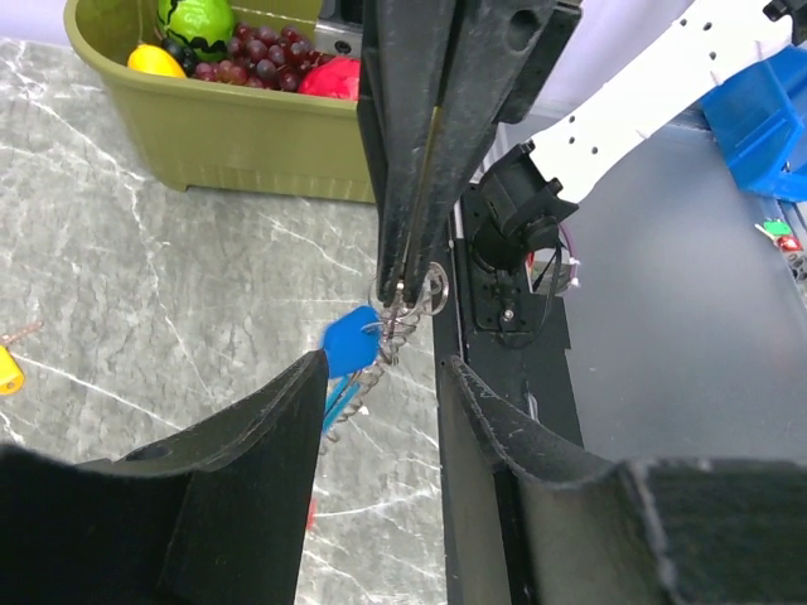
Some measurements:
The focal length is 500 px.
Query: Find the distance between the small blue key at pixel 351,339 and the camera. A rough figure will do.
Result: About 160 mm.
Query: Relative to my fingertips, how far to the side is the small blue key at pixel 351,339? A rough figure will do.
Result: Left 11 mm.
